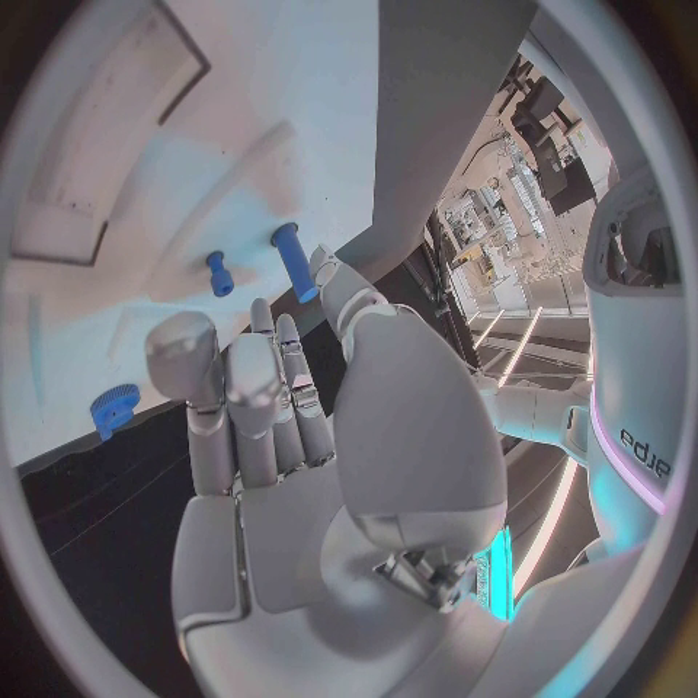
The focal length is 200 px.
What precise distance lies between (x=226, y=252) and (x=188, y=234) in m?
0.030

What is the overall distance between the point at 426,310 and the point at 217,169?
2.213 ft

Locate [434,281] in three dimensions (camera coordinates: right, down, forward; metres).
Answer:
(0.333, -0.194, 0.649)

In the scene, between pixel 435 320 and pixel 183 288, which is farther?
pixel 435 320

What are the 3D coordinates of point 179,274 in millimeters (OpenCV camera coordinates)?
(-96, -35, 91)

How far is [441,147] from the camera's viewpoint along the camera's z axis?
0.466 feet

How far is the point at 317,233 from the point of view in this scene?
0.163 metres

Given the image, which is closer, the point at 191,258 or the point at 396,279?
the point at 191,258

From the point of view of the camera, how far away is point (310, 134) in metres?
0.076

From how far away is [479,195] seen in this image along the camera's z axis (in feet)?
7.847

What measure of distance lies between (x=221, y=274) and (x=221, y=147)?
56 mm

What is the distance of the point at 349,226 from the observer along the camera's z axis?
19.2cm

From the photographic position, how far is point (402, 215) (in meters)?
0.257

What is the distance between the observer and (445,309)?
2.038 feet

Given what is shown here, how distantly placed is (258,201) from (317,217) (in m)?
0.062

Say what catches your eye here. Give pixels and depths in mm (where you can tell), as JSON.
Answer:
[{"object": "small blue gear", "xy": [109, 412]}, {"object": "shorter blue peg", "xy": [218, 272], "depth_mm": 97}]

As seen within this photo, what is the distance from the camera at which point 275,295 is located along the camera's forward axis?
22.4 centimetres

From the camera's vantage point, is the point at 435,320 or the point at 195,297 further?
the point at 435,320
